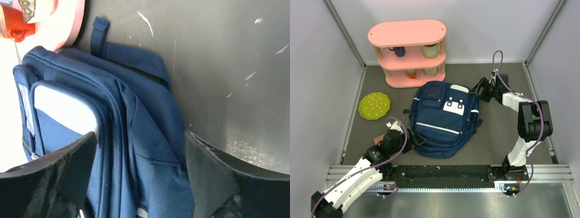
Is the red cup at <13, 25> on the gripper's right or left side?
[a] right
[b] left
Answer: [b]
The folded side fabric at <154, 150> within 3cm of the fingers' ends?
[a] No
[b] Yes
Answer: [b]
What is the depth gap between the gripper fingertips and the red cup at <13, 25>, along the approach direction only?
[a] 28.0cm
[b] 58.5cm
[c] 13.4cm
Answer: [a]
